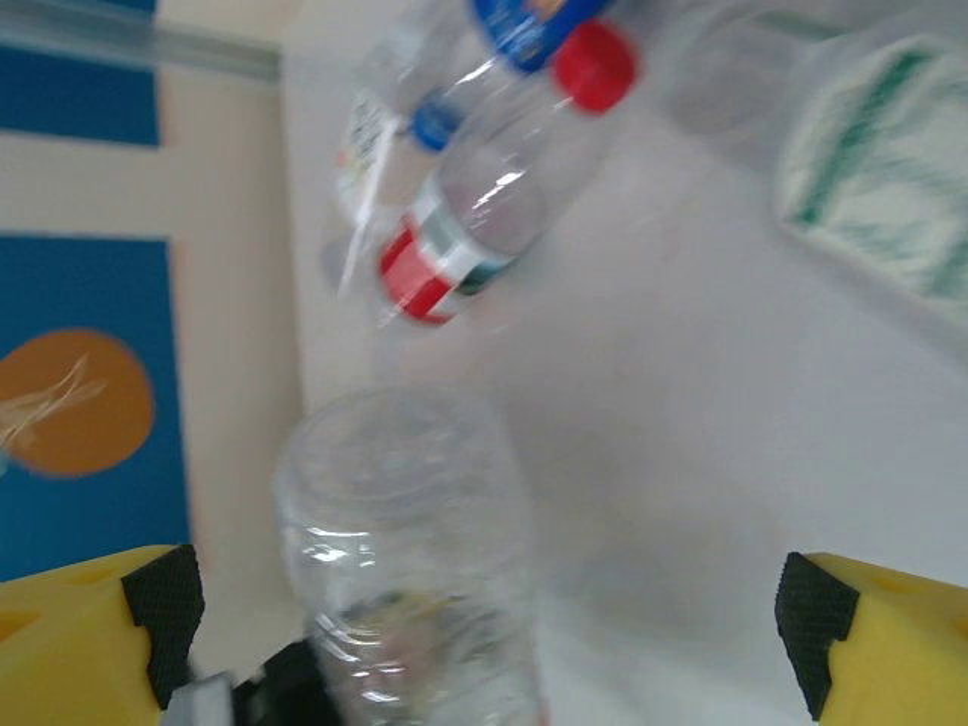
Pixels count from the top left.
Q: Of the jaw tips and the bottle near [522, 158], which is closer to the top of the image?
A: the bottle near [522, 158]
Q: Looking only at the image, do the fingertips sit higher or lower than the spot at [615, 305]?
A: lower
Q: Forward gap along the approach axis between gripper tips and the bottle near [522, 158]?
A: 9 in
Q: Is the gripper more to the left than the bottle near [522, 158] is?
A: yes
